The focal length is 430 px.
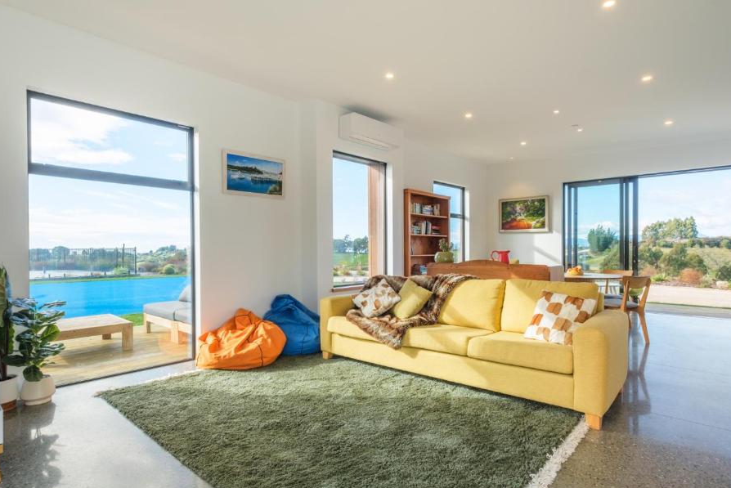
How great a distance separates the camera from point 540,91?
4848mm

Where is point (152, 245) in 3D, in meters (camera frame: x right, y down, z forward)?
(-2.08, 0.02, 4.22)

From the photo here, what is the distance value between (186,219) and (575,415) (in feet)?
12.8

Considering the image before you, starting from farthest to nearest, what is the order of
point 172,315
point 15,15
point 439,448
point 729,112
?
1. point 729,112
2. point 172,315
3. point 15,15
4. point 439,448

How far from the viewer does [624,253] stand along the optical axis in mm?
7477

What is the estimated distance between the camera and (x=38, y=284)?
3526 mm

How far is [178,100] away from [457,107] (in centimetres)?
322

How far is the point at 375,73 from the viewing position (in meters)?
4.41

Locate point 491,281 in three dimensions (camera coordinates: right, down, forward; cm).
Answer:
(115, 34, 387)

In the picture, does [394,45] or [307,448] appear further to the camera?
[394,45]

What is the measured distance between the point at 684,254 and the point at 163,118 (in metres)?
7.99

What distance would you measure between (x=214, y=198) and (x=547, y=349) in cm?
348

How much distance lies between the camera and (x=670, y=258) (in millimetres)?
7187

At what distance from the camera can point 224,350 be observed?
13.3ft

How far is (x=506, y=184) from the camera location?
879 cm

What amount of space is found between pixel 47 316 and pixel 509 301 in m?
3.56

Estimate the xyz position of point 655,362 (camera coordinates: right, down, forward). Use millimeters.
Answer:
(2793, 1142, 4024)

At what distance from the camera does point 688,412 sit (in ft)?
9.22

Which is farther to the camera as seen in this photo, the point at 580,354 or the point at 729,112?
the point at 729,112

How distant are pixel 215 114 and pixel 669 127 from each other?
243 inches

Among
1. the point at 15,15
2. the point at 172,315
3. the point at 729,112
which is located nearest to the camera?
the point at 15,15

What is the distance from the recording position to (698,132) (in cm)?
635
